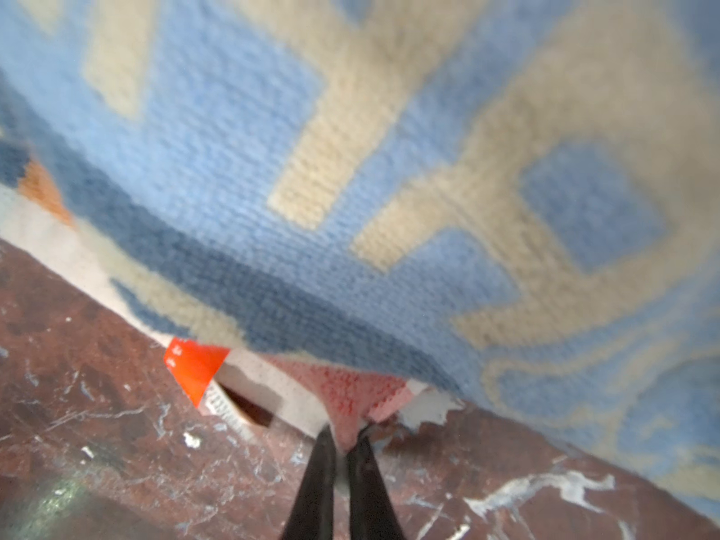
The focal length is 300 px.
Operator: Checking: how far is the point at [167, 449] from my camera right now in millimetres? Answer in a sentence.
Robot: The camera is 101 millimetres from the point at [167, 449].
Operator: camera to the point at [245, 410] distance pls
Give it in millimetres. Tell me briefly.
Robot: About 96 millimetres.
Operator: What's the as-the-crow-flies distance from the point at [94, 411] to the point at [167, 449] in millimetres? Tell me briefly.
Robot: Straight line: 28 millimetres.
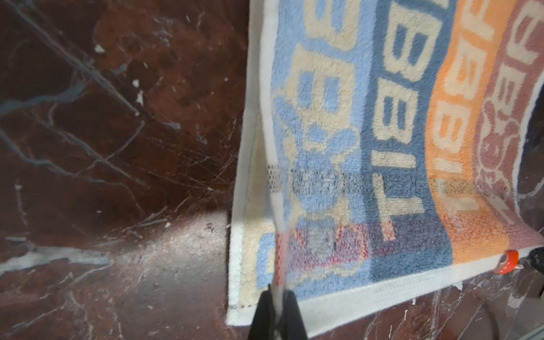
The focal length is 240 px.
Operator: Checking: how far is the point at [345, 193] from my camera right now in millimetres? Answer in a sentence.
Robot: The camera is 121 millimetres from the point at [345, 193].
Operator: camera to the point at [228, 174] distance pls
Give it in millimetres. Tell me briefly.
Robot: About 124 millimetres.
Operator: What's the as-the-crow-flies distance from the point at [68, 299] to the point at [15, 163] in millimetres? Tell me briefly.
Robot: Straight line: 60 millimetres.
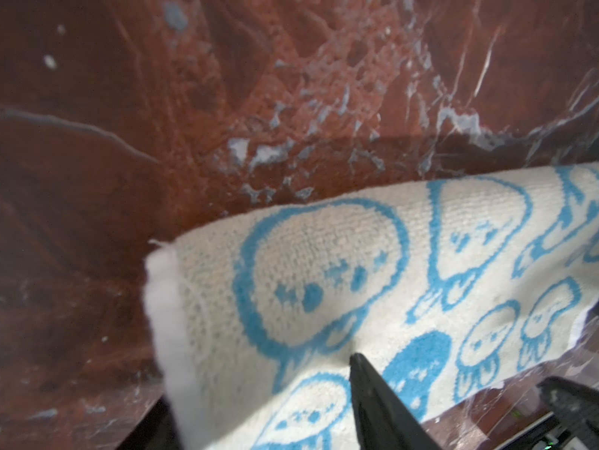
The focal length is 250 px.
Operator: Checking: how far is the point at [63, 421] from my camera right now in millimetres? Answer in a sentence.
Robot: The camera is 78 millimetres from the point at [63, 421].
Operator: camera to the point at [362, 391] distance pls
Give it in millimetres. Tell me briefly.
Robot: About 81 millimetres.
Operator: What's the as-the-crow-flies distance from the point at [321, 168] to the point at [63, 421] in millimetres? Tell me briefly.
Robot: Straight line: 117 millimetres.
